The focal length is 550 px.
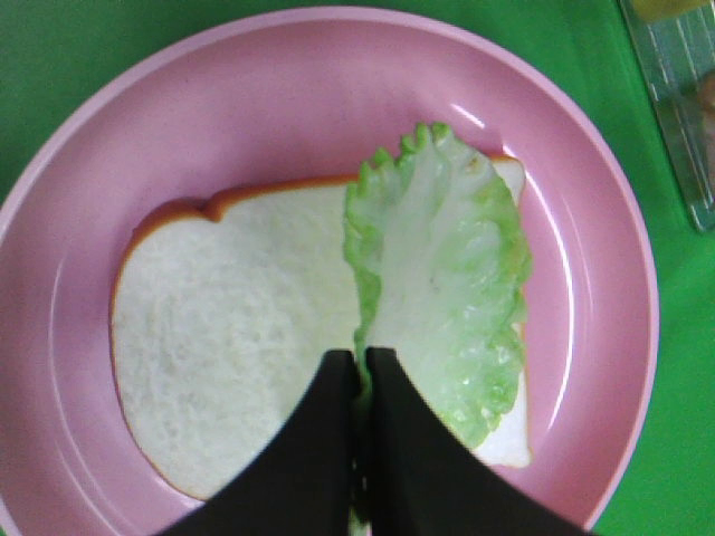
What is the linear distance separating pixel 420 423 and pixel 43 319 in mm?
122

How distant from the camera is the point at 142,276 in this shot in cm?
15.6

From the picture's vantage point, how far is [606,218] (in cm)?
18.6

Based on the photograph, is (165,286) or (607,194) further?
(607,194)

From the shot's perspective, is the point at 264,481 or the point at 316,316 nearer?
the point at 264,481

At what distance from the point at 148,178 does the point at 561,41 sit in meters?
0.152

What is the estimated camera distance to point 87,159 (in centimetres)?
14.8

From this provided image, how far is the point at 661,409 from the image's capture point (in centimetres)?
23.3

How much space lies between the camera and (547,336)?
0.673 ft

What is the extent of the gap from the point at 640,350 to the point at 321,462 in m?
0.155

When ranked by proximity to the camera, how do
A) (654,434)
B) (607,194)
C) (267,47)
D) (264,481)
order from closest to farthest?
(264,481), (267,47), (607,194), (654,434)

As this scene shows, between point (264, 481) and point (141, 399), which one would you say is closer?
point (264, 481)

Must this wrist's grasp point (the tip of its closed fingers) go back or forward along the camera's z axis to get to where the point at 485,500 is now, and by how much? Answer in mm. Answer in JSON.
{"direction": "back", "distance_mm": 55}

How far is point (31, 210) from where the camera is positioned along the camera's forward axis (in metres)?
0.143

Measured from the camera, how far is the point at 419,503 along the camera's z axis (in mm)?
65

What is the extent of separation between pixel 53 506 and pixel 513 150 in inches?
6.94

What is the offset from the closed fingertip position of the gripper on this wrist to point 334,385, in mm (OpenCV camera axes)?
(-4, -6, -22)

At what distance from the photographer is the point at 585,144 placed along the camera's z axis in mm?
175

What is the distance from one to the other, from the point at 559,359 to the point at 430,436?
14.1 centimetres

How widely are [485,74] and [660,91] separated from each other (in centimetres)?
8.9

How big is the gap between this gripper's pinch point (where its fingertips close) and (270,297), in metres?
0.049

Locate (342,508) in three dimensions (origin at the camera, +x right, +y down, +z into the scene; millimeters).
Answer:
(-2, 31, 66)

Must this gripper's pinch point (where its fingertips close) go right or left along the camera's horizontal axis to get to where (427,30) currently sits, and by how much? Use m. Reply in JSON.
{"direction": "right", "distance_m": 0.020}

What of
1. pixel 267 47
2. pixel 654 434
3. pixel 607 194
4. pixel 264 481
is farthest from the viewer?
pixel 654 434

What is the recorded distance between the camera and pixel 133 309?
0.157 m

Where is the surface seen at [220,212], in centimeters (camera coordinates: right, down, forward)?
(-3.9, -0.9, 15.9)

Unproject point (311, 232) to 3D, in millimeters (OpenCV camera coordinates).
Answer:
(-13, -3, 161)
